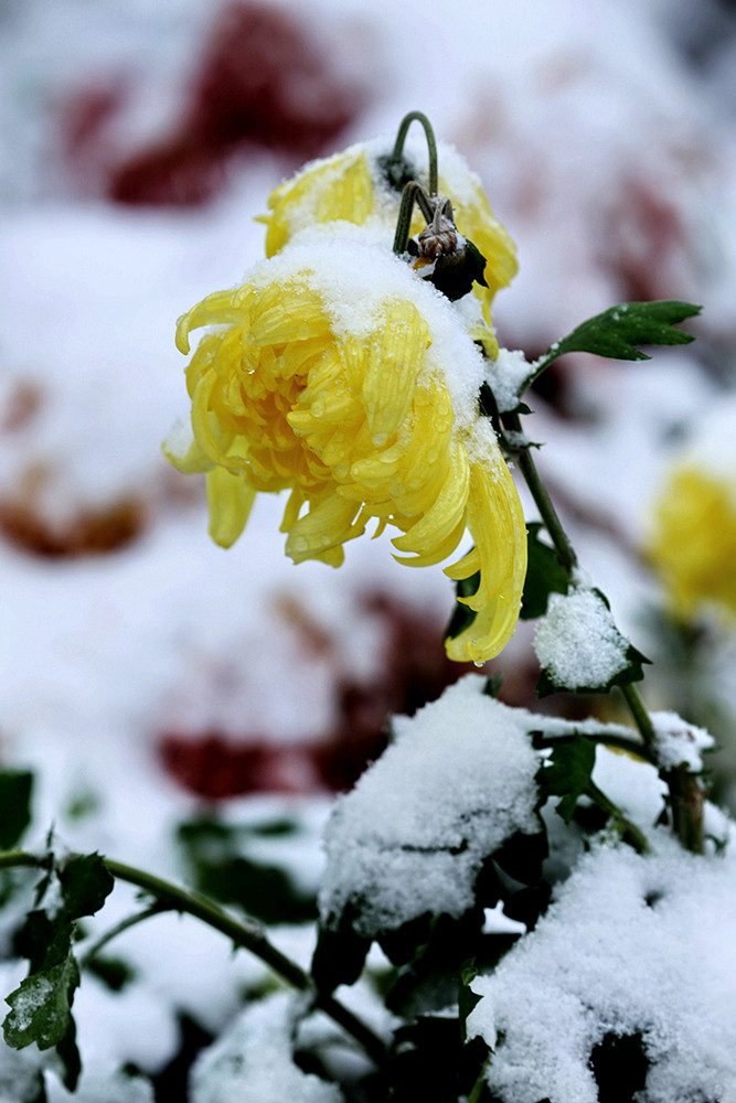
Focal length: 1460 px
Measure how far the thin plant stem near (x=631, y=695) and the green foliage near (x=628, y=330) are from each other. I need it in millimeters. Somewhere around 80 mm.
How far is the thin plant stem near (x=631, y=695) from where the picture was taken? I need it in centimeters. Depth: 32.3 cm.
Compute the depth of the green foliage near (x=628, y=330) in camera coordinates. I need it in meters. I'd estimate 0.310 m.
